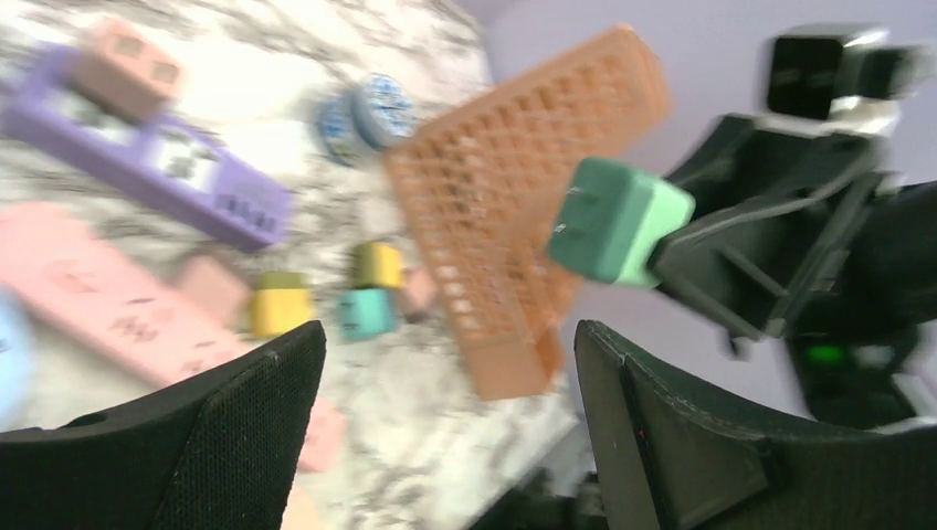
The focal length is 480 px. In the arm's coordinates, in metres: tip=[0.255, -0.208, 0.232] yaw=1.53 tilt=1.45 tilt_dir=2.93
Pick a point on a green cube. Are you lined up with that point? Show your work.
Green cube: pixel (625, 209)
Going straight down, the gripper lands at: (122, 414)
Offset right in the picture ≈ 0.029 m
Offset up in the picture ≈ 0.041 m
Picture right, in the arm's axes = (cos(yaw), sin(yaw)) = (cos(1.53), sin(1.53)) = (0.041, 0.999)
Picture up, in the arm's axes = (-sin(yaw), cos(yaw)) = (-0.999, 0.041)
Move = offset right × picture right + offset up × picture up = 0.029 × (0.041, 0.999) + 0.041 × (-0.999, 0.041) = (-0.040, 0.031) m
Goal = tip + move = (0.255, -0.208) + (-0.040, 0.031) = (0.215, -0.177) m
Distance to move = √((-0.040)² + 0.031²) = 0.051 m
Lined up (within 0.02 m)? 0.051 ≥ 0.02, so no
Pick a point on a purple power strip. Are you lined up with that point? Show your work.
Purple power strip: pixel (154, 159)
Going straight down, the gripper lands at: (122, 414)
Offset right in the picture ≈ -0.039 m (measured in the arm's xy plane; from this camera angle, the point appears right of the landing spot)
Offset up in the picture ≈ 0.137 m
Picture right, in the arm's axes = (cos(yaw), sin(yaw)) = (cos(1.53), sin(1.53)) = (0.041, 0.999)
Picture up, in the arm's axes = (-sin(yaw), cos(yaw)) = (-0.999, 0.041)
Move = offset right × picture right + offset up × picture up = -0.039 × (0.041, 0.999) + 0.137 × (-0.999, 0.041) = (-0.138, -0.033) m
Goal = tip + move = (0.255, -0.208) + (-0.138, -0.033) = (0.117, -0.241) m
Distance to move = √((-0.138)² + (-0.033)²) = 0.142 m
Lined up (within 0.02 m)? 0.142 ≥ 0.02, so no
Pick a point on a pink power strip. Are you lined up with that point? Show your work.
Pink power strip: pixel (92, 293)
Going straight down, the gripper lands at: (122, 414)
Offset right in the picture ≈ -0.041 m
Offset up in the picture ≈ 0.049 m
Picture right, in the arm's axes = (cos(yaw), sin(yaw)) = (cos(1.53), sin(1.53)) = (0.041, 0.999)
Picture up, in the arm's axes = (-sin(yaw), cos(yaw)) = (-0.999, 0.041)
Move = offset right × picture right + offset up × picture up = -0.041 × (0.041, 0.999) + 0.049 × (-0.999, 0.041) = (-0.051, -0.039) m
Goal = tip + move = (0.255, -0.208) + (-0.051, -0.039) = (0.204, -0.247) m
Distance to move = √((-0.051)² + (-0.039)²) = 0.064 m
Lined up (within 0.02 m)? 0.064 ≥ 0.02, so no
